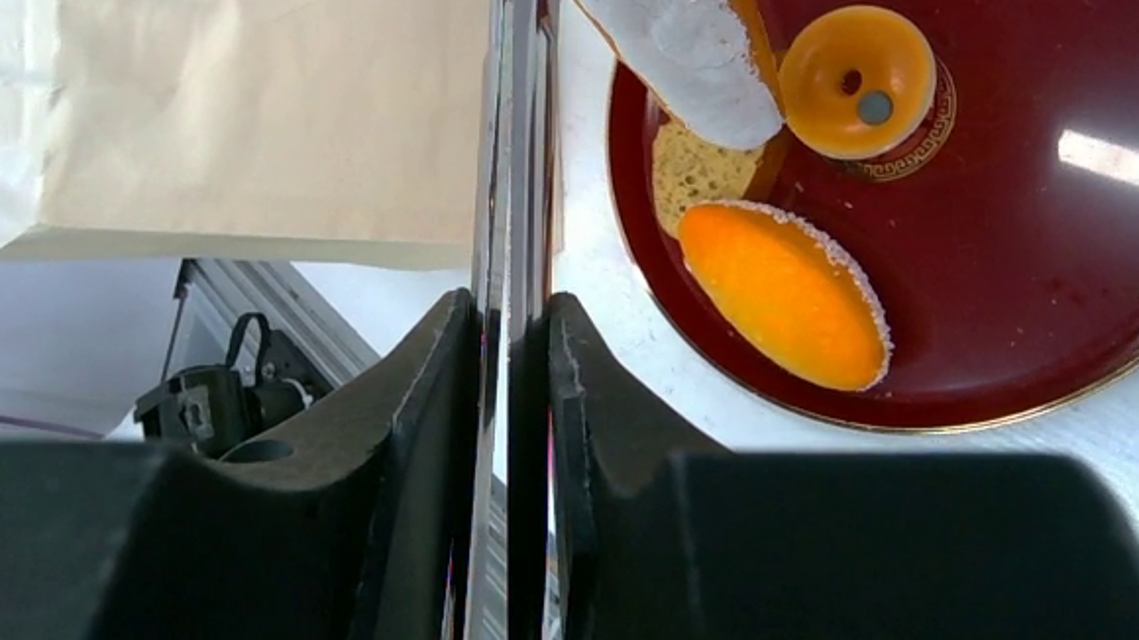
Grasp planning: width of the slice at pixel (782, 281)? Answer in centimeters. 6.0 cm.
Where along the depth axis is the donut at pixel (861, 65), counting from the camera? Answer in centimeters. 34.9 cm.
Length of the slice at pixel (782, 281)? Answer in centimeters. 11.2 cm.
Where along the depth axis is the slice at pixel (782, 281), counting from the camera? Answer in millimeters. 346 mm.
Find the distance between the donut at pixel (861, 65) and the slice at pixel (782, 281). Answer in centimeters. 10.5 cm.
